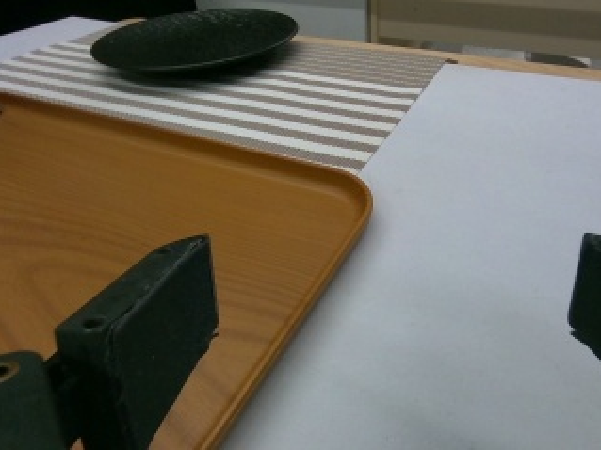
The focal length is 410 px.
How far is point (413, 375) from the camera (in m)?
0.15
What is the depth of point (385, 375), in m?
0.15
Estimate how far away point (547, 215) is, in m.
0.22
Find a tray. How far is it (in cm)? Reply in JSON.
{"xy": [87, 187], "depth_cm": 24.7}
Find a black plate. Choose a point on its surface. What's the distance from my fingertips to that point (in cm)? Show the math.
Where the fingertips would meet: at (389, 247), depth ≈ 11.2 cm
Black plate: at (204, 40), depth ≈ 45.5 cm
Ahead = object depth - fingertip depth = 45.5 - 11.2 = 34.3 cm
Right of the fingertips ≈ -17.9 cm
Down from the fingertips ≈ -21.1 cm
Total distance = √(ahead² + right² + down²) = √(34.3² + (-17.9)² + (-21.1)²) = 44.1 cm
